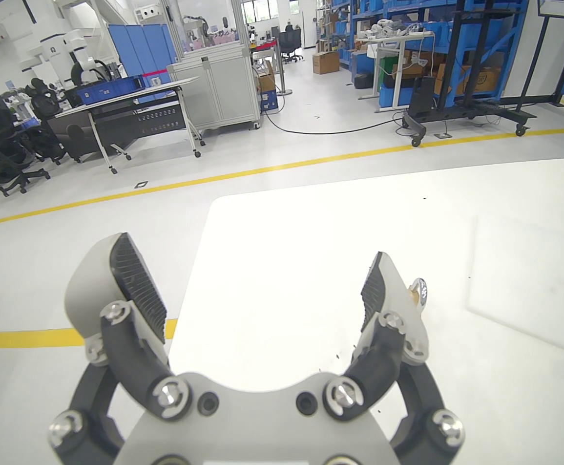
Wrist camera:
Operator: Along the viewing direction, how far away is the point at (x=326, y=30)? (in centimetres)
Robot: 555.0
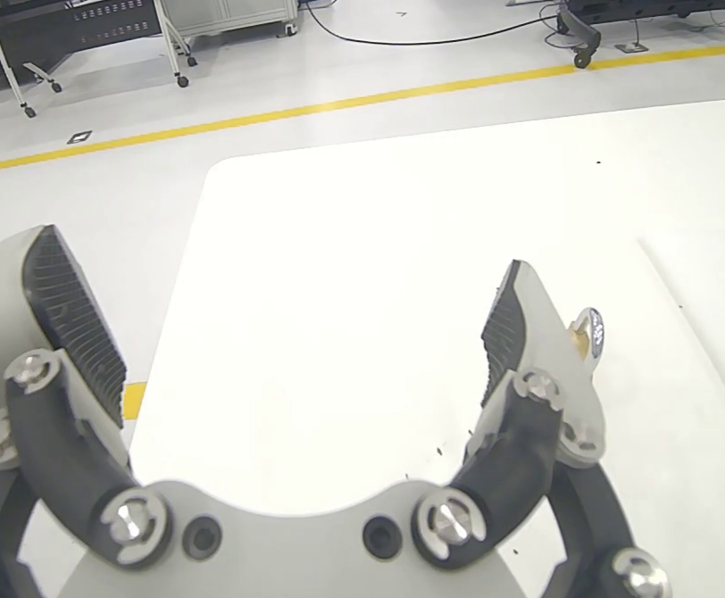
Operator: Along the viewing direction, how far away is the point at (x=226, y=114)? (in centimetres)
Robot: 211.7
